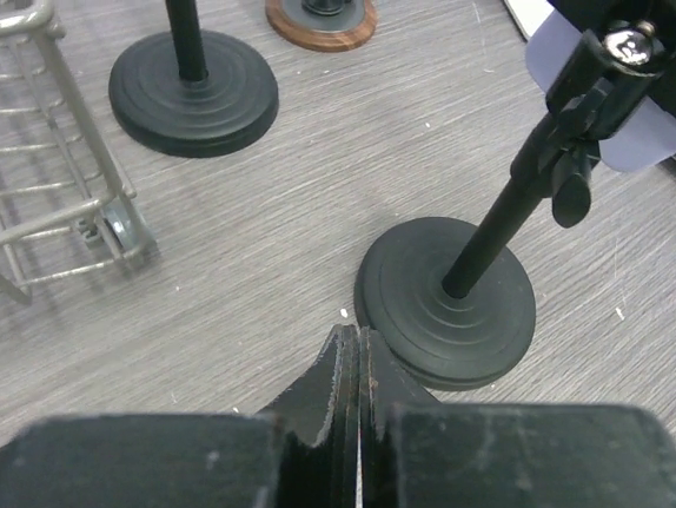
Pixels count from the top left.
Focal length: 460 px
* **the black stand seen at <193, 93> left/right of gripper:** left
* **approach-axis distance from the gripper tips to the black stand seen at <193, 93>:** 21.1 cm
